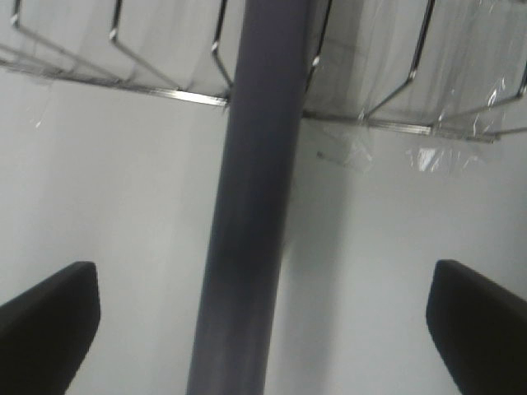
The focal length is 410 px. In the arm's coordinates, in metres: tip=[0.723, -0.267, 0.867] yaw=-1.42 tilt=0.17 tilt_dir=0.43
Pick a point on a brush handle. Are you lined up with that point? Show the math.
Brush handle: at (252, 206)
Spot straight below the gripper: (266, 246)
Offset right in the image ≈ -0.006 m
Offset up in the image ≈ 0.014 m
Image right, in the arm's axes = (cos(yaw), sin(yaw)) = (cos(-1.42), sin(-1.42)) = (0.150, -0.989)
Image up, in the arm's axes = (-sin(yaw), cos(yaw)) = (0.989, 0.150)
Move = offset right × image right + offset up × image up = -0.006 × (0.150, -0.989) + 0.014 × (0.989, 0.150) = (0.013, 0.008) m
New position = tip + move = (0.723, -0.267) + (0.013, 0.008) = (0.736, -0.259) m
Distance to move = √(0.013² + 0.008²) = 0.015 m
Lined up (within 0.02 m)? 0.015 < 0.02, so yes
